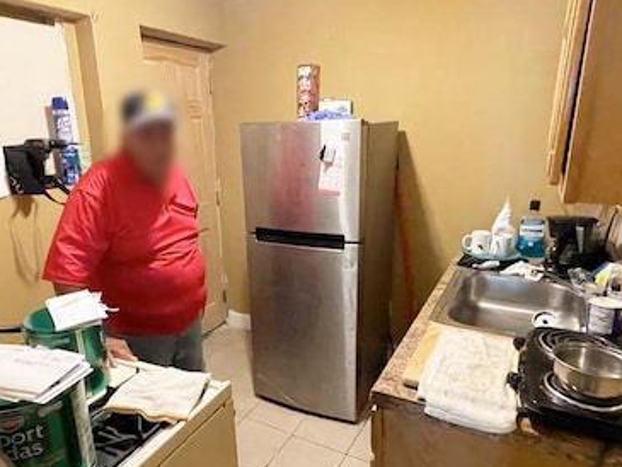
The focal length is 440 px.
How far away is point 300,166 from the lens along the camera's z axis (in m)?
1.99

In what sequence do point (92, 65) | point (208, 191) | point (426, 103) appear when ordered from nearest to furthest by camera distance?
1. point (92, 65)
2. point (426, 103)
3. point (208, 191)

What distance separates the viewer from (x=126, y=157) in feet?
3.92

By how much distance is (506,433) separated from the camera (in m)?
0.87

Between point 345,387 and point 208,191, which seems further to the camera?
point 208,191

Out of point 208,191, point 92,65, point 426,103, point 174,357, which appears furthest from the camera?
point 208,191

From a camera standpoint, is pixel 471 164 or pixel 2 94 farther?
pixel 471 164

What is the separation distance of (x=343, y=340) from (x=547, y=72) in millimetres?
1499

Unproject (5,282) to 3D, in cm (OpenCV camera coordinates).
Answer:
(-123, 20, 169)

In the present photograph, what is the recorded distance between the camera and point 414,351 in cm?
113

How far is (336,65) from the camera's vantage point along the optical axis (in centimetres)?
247

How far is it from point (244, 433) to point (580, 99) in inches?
75.5

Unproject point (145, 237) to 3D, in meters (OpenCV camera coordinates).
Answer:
(-0.54, 0.02, 1.41)

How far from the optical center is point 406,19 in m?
2.28

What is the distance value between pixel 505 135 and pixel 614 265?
87 cm

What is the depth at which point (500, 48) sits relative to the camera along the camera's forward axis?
214 cm

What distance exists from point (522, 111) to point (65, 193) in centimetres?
209

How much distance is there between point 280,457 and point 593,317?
53.0 inches

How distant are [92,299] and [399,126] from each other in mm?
1914

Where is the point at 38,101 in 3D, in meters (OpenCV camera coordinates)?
(-1.14, -0.54, 1.80)

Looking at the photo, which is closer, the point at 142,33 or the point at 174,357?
the point at 174,357

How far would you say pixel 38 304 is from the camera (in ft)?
6.05

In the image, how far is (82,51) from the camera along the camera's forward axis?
195 centimetres
